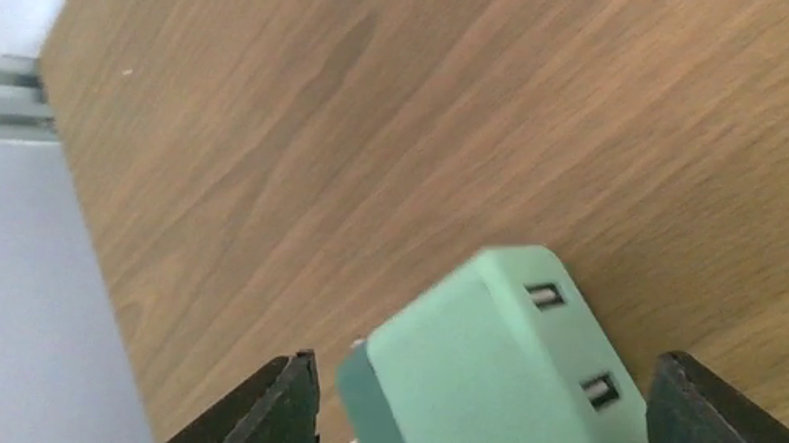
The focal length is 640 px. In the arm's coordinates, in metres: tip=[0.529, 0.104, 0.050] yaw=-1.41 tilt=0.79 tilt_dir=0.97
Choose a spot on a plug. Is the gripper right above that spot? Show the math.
Plug: pixel (486, 395)
Spot straight below the gripper: (503, 384)
Gap right in the image ≈ -0.003 m
Gap up in the image ≈ -0.001 m
Image right, in the arm's axes = (cos(yaw), sin(yaw)) = (cos(-1.41), sin(-1.41)) = (0.160, -0.987)
Image up, in the arm's axes = (-sin(yaw), cos(yaw)) = (0.987, 0.160)
Move = gap right · image right + gap up · image up = -0.003 · (0.160, -0.987) + (-0.001) · (0.987, 0.160) = (-0.001, 0.003) m
Target = tip + move = (0.529, 0.104) + (-0.001, 0.003) = (0.528, 0.107) m
Length of the move = √((-0.001)² + 0.003²) = 0.003 m
Lined up (within 0.02 m)? 0.003 < 0.02, so yes
